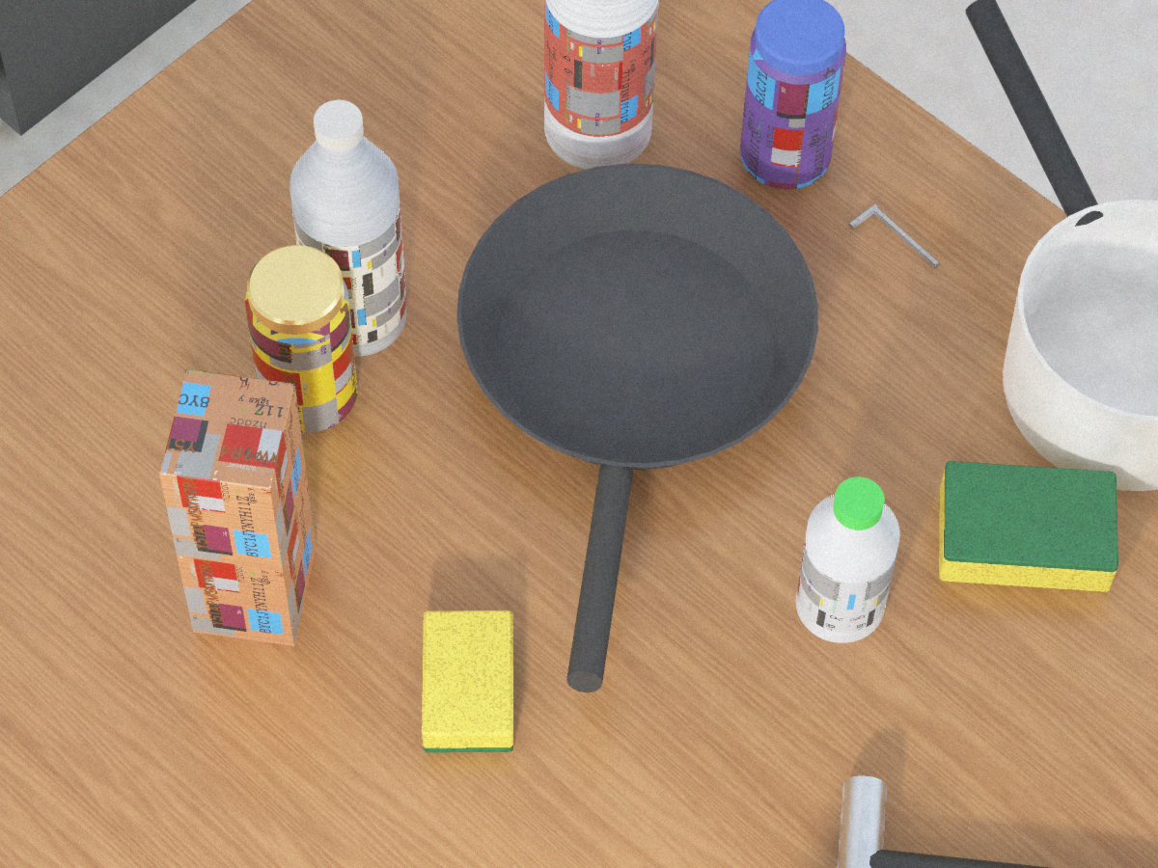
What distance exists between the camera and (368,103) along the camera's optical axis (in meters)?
2.16

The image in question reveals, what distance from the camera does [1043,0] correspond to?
3.39m

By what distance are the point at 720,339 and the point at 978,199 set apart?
218 millimetres

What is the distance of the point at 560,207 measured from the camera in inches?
81.94

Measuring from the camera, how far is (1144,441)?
194.8 centimetres

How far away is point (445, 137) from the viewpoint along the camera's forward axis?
2.15 metres

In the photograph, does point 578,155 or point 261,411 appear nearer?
point 261,411

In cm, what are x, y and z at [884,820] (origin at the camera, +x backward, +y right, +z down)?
(-186.9, 18.7, 23.7)

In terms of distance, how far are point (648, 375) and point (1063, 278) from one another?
0.29m

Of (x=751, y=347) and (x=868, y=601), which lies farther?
(x=751, y=347)

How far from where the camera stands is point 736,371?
80.52 inches

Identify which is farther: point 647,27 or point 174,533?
point 647,27

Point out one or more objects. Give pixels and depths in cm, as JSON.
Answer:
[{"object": "hex key", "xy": [896, 230], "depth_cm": 210.5}, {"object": "jar", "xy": [303, 332], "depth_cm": 191.4}]

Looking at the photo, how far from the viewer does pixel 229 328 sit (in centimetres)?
206.3

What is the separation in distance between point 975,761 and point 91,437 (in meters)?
0.62

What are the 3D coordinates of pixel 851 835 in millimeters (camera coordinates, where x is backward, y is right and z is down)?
(-1853, 166, 244)

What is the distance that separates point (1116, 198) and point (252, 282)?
5.089 ft

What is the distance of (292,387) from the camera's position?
180.1 cm
